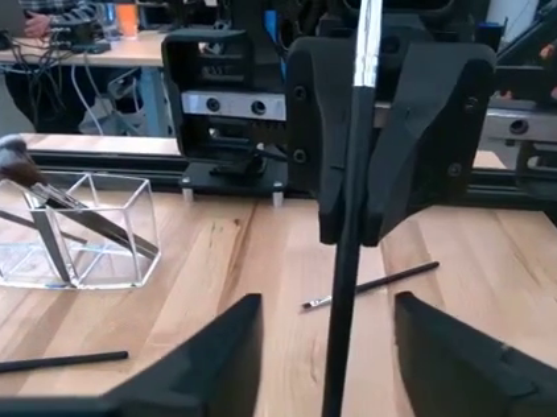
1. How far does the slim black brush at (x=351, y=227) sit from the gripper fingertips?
0.9in
